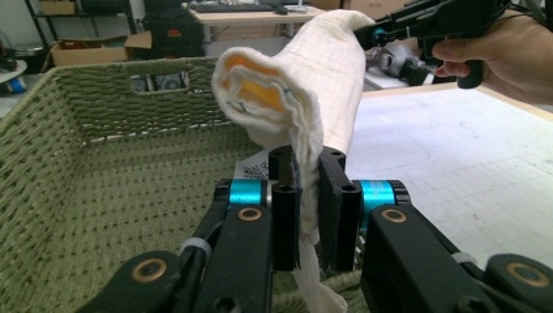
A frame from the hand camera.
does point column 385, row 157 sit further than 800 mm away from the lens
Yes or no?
no
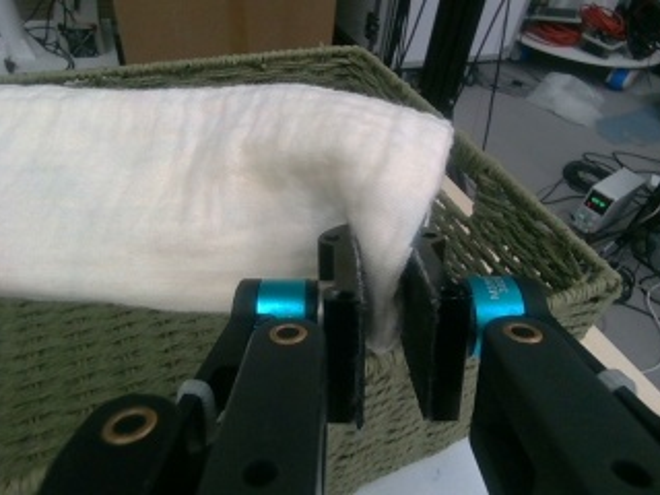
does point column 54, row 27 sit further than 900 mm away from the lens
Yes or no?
yes
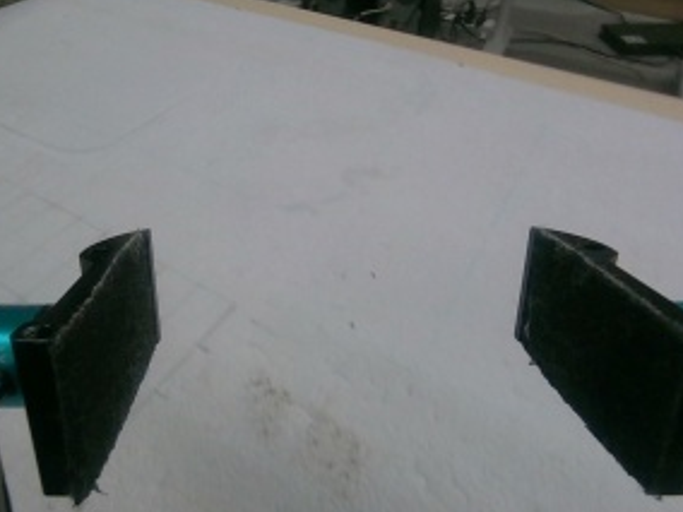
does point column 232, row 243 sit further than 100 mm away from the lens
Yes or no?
yes
